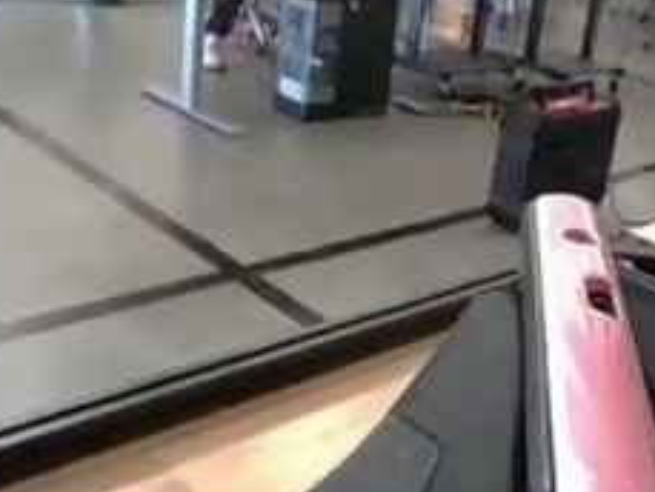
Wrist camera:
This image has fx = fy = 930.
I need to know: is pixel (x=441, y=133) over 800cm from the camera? No
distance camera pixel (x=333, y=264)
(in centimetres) 257.8cm
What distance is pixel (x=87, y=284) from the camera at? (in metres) 2.368m
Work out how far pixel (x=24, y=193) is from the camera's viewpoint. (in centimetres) 283.8cm
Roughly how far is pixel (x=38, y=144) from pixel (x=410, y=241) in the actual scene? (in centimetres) 132.9cm
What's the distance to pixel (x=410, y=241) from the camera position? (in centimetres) 277.2cm
